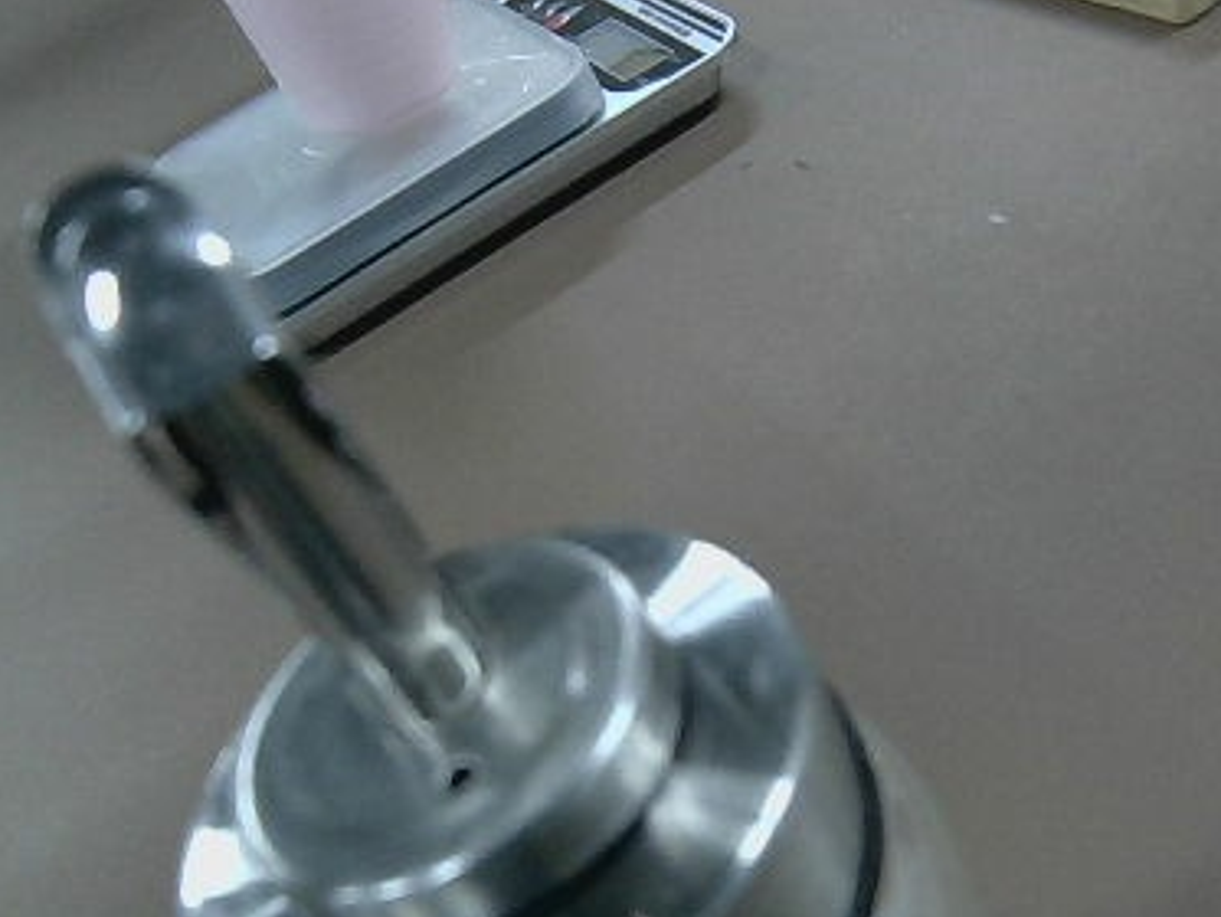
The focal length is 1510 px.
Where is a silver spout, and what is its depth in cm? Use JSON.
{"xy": [165, 329], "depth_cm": 8.4}
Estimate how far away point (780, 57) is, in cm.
53.9
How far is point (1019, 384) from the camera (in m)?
0.38
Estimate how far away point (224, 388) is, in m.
0.08
